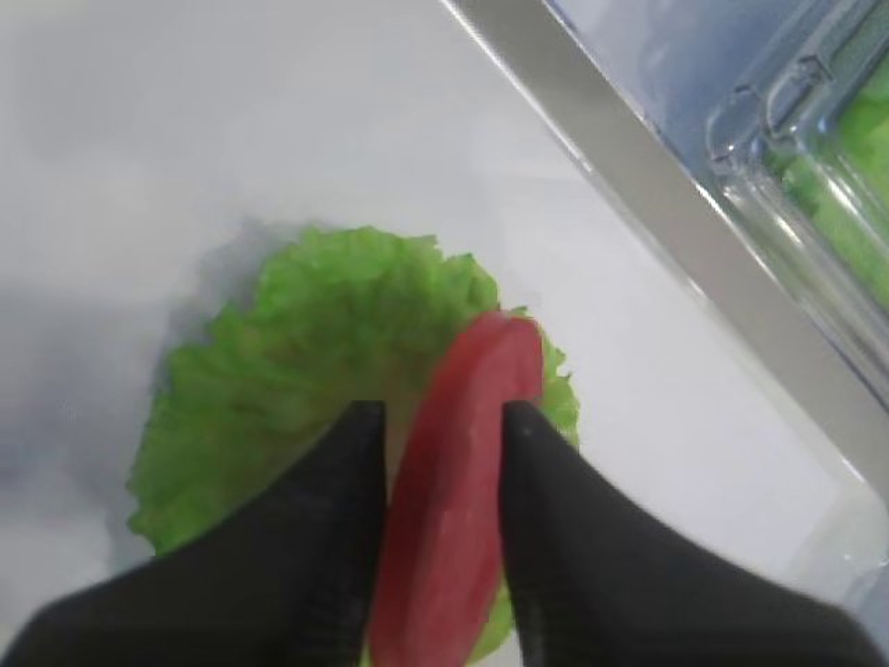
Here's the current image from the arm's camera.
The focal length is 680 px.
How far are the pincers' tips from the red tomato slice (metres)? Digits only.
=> 0.019
